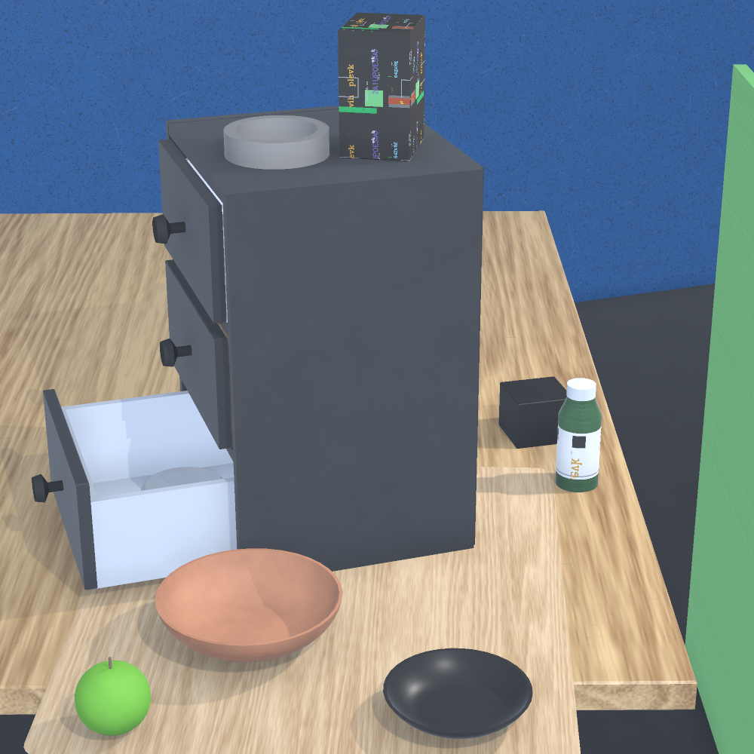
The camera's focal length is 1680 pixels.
camera-to-bowl at [249, 603] distance: 5 feet
